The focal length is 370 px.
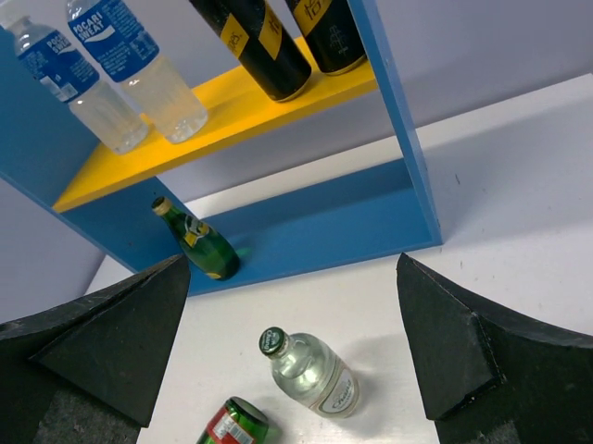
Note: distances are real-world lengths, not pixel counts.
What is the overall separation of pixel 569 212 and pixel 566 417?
0.507m

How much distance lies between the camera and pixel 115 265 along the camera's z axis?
88.3 centimetres

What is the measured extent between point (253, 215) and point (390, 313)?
36.5 centimetres

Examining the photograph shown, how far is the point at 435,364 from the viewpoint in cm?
10.2

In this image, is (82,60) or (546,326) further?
(82,60)

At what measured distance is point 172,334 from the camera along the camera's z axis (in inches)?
5.21

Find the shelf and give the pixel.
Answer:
[388,112]

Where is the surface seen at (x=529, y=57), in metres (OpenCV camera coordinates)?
(0.374, -0.269, 0.597)

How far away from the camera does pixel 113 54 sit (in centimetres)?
37.7

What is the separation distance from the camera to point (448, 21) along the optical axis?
1.870 feet

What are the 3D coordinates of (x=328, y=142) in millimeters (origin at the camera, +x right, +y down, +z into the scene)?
(51, -160, 755)

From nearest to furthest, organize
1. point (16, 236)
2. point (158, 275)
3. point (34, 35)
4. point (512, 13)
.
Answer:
point (158, 275) < point (34, 35) < point (512, 13) < point (16, 236)

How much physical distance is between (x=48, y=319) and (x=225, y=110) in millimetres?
411

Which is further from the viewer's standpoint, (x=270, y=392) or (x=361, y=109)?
(x=361, y=109)

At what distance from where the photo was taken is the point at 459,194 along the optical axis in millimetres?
557

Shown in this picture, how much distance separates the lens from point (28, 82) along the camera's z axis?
0.534 meters

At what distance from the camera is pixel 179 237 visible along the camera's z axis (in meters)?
0.580

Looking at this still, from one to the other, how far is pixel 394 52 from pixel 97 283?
2.716 ft
